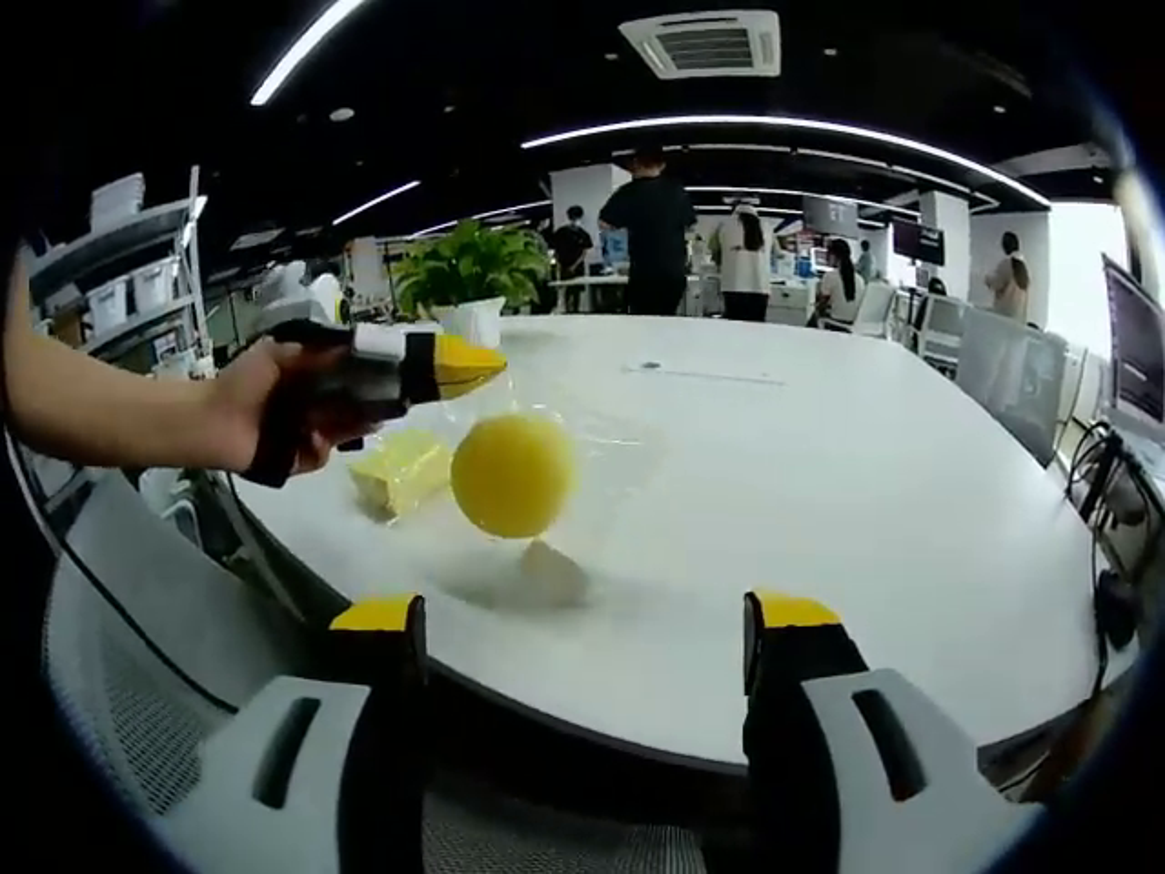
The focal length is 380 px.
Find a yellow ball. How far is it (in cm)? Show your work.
Pixel: (512, 477)
Endpoints: (452, 476), (572, 476)
Size in the image = 572 − 452 = 120 px
Real size ≈ 7.7 cm
Distance = focal length × real size / size in the image = 380 × 7.7 / 120 = 24.4 cm
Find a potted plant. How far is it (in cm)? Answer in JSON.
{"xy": [459, 277], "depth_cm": 77.2}
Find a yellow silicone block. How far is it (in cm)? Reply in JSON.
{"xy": [403, 472], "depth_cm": 31.9}
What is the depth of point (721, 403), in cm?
50.4
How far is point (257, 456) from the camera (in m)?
0.167
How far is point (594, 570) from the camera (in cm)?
25.6
